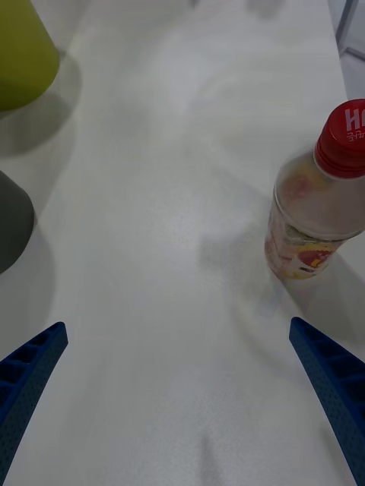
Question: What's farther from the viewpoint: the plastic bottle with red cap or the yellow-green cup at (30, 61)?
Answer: I'd go with the yellow-green cup.

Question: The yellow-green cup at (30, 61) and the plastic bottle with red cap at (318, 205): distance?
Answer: Estimated: 480 millimeters.

